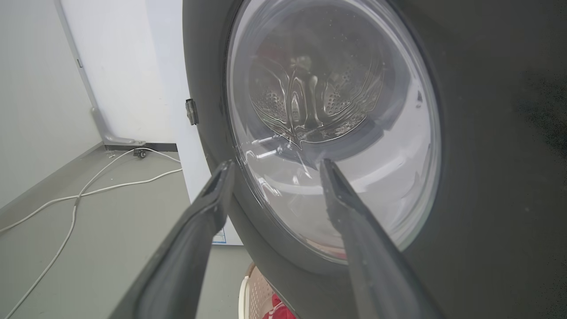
Prompt: Tell me how far into the scene the spot at column 126, row 238 sits, measured from the camera. Reply in plain English.
Response: The spot at column 126, row 238 lies at roughly 70.3 centimetres from the camera.

Prompt: Between the spot at column 152, row 136 and the white wall at pixel column 40, row 88, how far is it? Reply in plain English.
Response: distance from the white wall at pixel column 40, row 88 to the spot at column 152, row 136 is roughly 45.7 centimetres

Prompt: Which object lies further away from the lens, the white wall at pixel column 40, row 88 or the spot at column 111, row 51? Reply in plain English.
Response: Of the pair the white wall at pixel column 40, row 88 and the spot at column 111, row 51, the one farther out is the spot at column 111, row 51.

Prompt: How far does the camera sit from the spot at column 152, row 136? Reply in plain English.
Response: The spot at column 152, row 136 has a depth from the camera of 113.4 centimetres.

